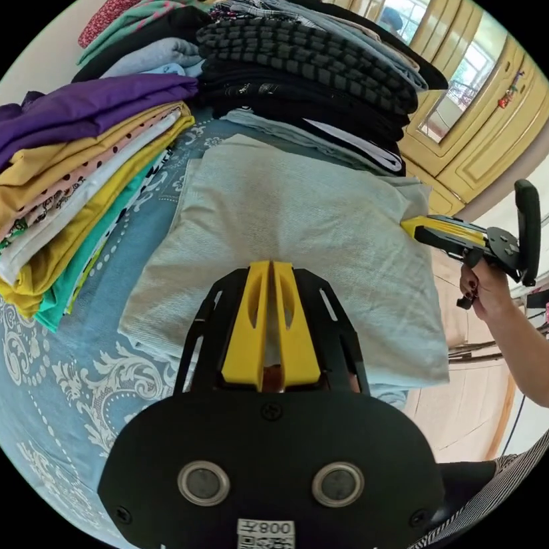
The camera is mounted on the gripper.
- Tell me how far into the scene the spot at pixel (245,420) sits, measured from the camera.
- 0.045 meters
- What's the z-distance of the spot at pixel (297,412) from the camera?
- 0.047 meters
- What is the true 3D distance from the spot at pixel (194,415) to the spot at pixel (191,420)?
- 0.002 meters
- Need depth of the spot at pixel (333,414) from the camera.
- 0.046 meters
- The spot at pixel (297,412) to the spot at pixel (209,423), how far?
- 0.027 meters
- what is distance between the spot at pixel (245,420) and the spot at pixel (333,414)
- 0.026 meters
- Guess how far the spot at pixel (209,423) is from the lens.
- 0.043 meters
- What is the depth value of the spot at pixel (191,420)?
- 0.043 meters
